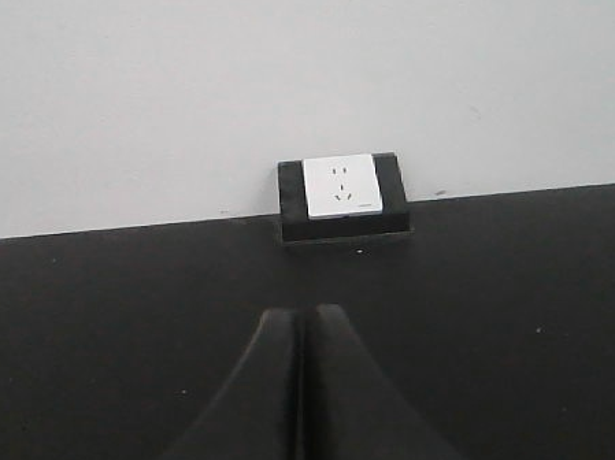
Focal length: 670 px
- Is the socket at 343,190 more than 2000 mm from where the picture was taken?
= no
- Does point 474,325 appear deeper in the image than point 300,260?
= no
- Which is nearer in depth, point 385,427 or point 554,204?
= point 385,427
